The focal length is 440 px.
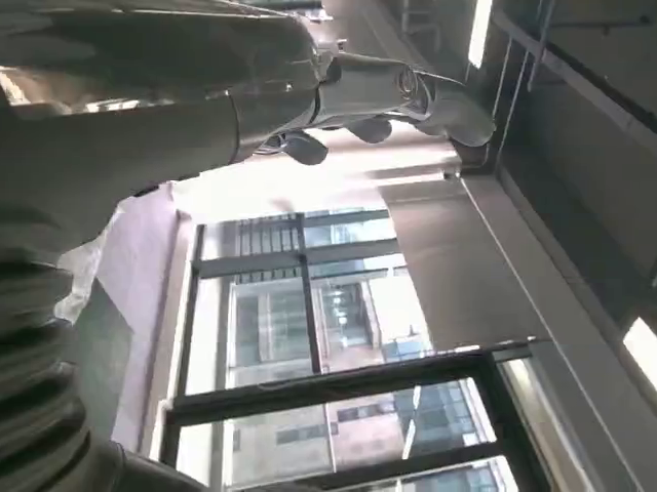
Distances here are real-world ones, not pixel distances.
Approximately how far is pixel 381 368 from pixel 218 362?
1.205 metres

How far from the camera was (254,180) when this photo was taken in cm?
385.7

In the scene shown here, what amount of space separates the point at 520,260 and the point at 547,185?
2.573ft

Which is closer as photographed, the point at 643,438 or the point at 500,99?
the point at 643,438

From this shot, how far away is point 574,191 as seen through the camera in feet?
10.716

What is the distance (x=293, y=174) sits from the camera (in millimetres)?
3888

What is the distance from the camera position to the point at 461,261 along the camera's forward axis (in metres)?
3.368

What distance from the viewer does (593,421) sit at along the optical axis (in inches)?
94.17

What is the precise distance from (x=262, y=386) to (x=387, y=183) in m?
2.074

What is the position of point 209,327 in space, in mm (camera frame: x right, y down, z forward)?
(-894, 625, 3469)

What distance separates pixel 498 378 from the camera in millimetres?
2751

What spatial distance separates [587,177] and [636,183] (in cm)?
52.0

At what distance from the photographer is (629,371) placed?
2426 mm

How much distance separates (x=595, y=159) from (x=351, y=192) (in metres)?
1.956

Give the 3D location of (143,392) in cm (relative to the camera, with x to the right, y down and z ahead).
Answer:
(-108.8, 86.8, 271.4)

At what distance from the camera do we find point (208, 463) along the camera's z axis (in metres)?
2.702

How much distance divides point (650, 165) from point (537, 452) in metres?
1.817

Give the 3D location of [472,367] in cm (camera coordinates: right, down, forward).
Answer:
(97.2, 82.0, 286.7)

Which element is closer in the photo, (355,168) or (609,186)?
(609,186)

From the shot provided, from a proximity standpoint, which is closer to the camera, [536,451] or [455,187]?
[536,451]

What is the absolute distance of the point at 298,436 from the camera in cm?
274.3
